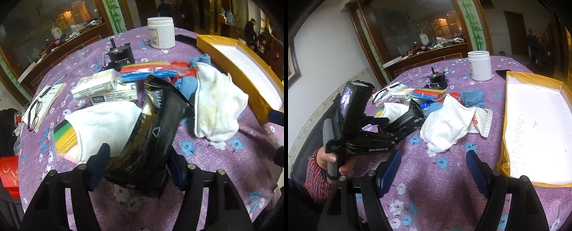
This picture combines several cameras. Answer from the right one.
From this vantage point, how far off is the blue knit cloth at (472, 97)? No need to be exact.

22 centimeters

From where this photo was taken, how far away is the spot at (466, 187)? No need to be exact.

13 centimeters

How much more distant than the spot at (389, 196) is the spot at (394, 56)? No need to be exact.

127 centimeters

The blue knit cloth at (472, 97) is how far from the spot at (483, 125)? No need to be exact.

7 centimeters

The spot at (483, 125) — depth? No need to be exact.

18 centimeters

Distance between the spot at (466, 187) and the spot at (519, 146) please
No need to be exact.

11 centimeters

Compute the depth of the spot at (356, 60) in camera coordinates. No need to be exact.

127 centimeters

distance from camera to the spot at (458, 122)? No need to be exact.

17 centimeters

